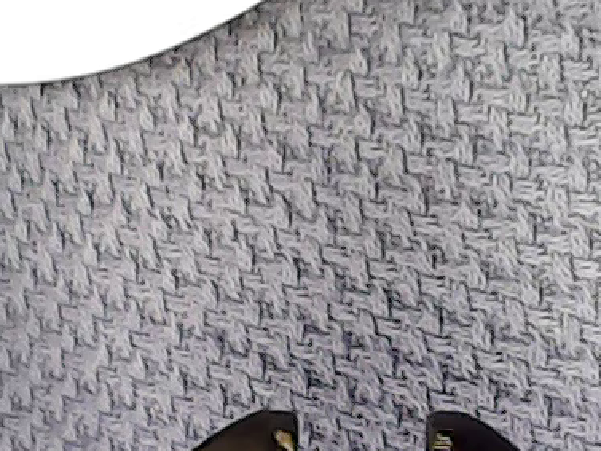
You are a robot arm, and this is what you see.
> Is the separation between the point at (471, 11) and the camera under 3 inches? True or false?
False.
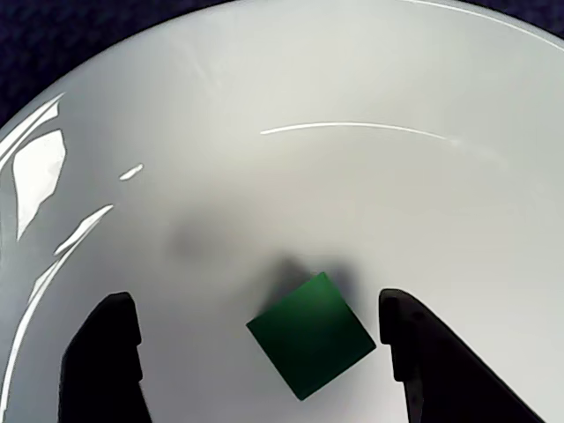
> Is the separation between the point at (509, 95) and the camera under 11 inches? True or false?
True.
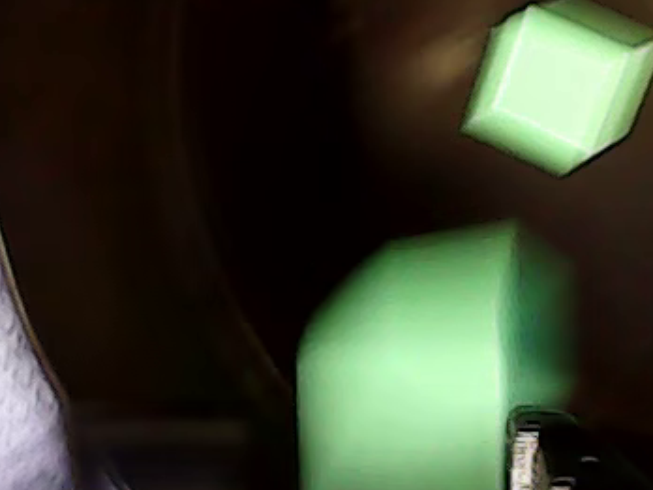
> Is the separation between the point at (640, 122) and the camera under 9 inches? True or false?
True.
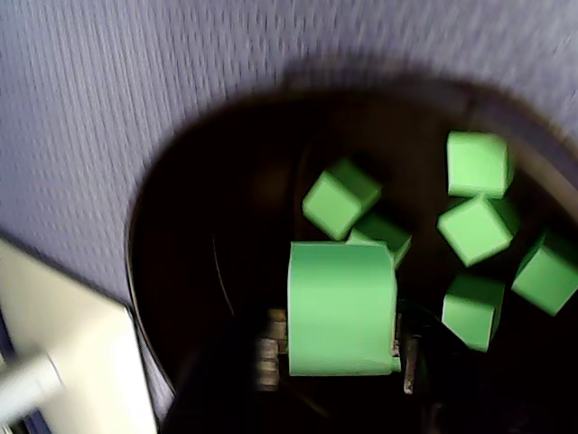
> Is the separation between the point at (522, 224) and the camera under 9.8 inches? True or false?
True.
